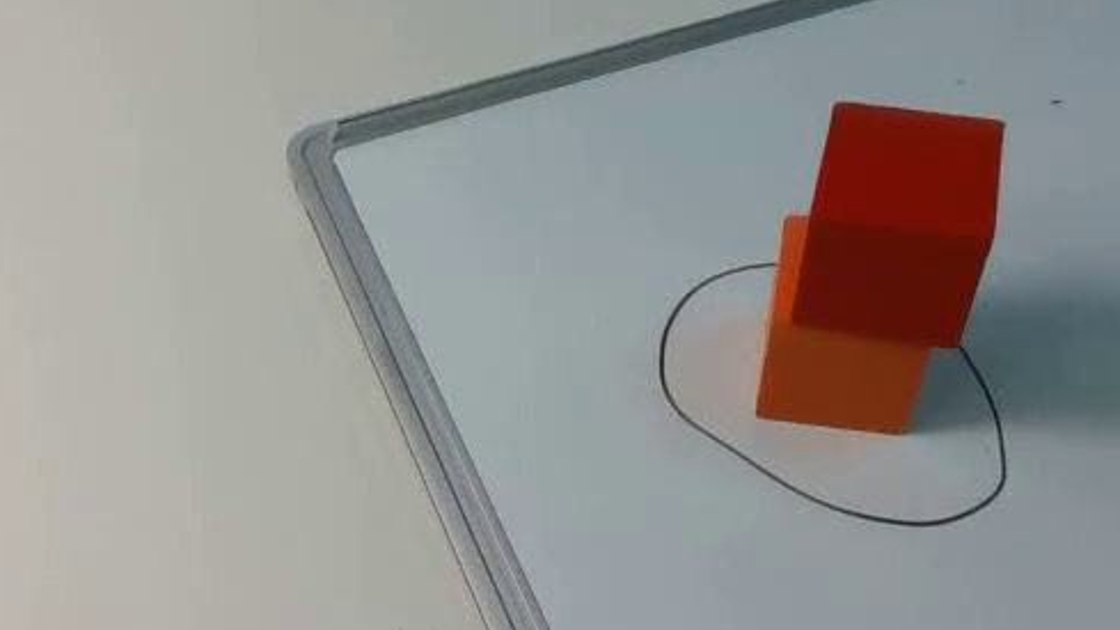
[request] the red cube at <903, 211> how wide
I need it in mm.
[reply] 49
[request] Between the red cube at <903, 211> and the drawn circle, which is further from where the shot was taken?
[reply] drawn circle
